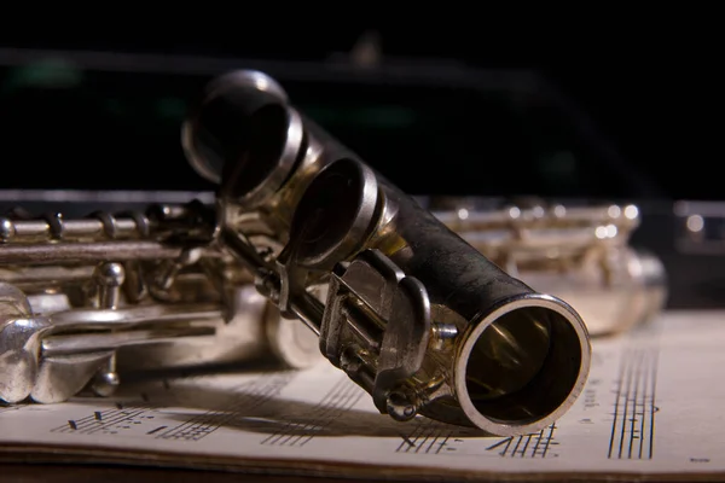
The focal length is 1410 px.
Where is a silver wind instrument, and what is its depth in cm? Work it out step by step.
Pixel: (378, 271)
Opposite edges: (190, 115), (560, 415)
Size in the image = sqrt((560 - 190)^2 + (415 - 115)^2) = 476 px
Actual size: about 7.7 cm
Depth = focal length * actual size / size in the image = 1410 * 7.7 / 476 = 22.8 cm
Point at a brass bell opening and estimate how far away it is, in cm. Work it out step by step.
Pixel: (523, 366)
Opposite edges: (474, 423), (568, 313)
Size in the image = sqrt((568 - 474)^2 + (423 - 313)^2) = 145 px
Actual size: about 2.3 cm
Depth = focal length * actual size / size in the image = 1410 * 2.3 / 145 = 22.4 cm
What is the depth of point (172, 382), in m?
0.26
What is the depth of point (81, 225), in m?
0.24
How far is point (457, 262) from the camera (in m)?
0.22
